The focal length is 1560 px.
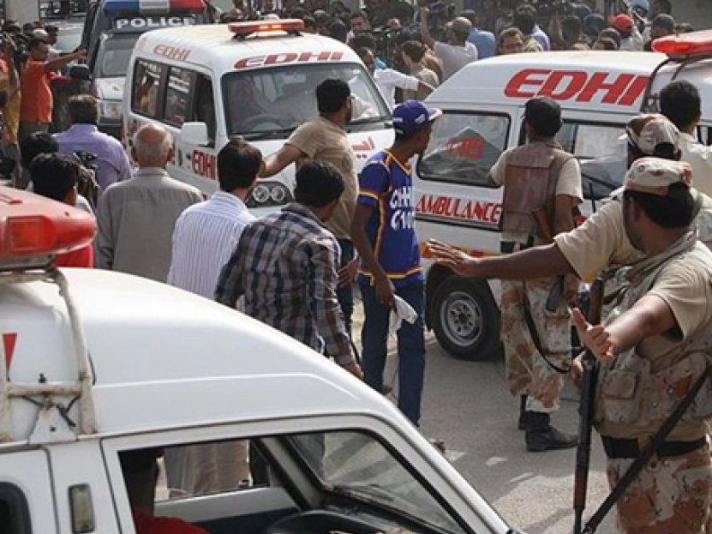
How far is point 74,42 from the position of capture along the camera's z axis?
84.2 ft

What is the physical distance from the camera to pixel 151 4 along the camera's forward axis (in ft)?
68.6

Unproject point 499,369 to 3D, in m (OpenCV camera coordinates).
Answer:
(0.87, 0.62, 9.45)

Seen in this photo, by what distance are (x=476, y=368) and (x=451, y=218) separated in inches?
36.4

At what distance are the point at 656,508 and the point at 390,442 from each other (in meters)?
1.95

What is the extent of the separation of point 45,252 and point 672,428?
2.48 meters

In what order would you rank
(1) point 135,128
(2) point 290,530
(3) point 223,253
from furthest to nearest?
1. (1) point 135,128
2. (3) point 223,253
3. (2) point 290,530

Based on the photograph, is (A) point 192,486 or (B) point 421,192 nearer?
(A) point 192,486

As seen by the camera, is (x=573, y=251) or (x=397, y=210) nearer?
(x=573, y=251)

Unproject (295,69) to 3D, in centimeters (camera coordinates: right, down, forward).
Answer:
(-47, -154, 1213)

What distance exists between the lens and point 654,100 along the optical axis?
859 cm

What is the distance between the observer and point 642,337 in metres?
4.39

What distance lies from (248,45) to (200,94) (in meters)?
0.54

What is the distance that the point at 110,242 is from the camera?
7.31m

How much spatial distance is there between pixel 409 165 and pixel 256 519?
12.2 feet

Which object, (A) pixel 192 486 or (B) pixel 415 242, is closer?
(A) pixel 192 486

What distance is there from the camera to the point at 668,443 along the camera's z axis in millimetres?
4866

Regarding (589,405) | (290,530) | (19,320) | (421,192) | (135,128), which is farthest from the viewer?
(135,128)

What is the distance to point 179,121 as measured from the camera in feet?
41.4

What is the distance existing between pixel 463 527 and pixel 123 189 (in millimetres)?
4212

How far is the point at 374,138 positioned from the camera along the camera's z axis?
11.8 meters

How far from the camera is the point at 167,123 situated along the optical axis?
12.8m

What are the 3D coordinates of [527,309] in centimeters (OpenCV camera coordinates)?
(87, 21, 789)
